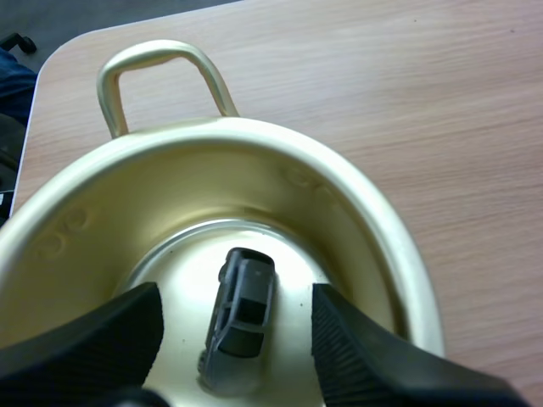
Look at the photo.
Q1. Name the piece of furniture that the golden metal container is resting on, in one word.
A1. table

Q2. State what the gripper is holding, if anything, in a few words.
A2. nothing

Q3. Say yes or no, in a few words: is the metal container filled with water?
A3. no, it isn't

Q4. Let me check the distance from pixel (195, 35) to the pot at pixel (373, 255). Use a full sentence.
A4. The estimated distance from the pot at pixel (373, 255) to pixel (195, 35) is 24.1 cm.

